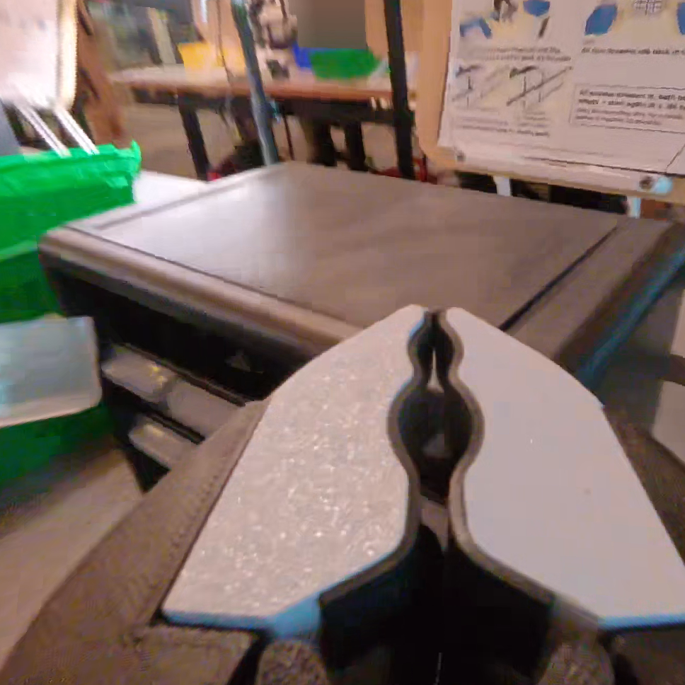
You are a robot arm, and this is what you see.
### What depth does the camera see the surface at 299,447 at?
8.9 centimeters

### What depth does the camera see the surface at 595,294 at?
18.6 centimeters

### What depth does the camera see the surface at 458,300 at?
19.2 centimeters

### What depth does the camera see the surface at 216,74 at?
286.0 centimeters

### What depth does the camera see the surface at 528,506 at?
7.4 centimeters

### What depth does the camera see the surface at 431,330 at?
11.7 centimeters

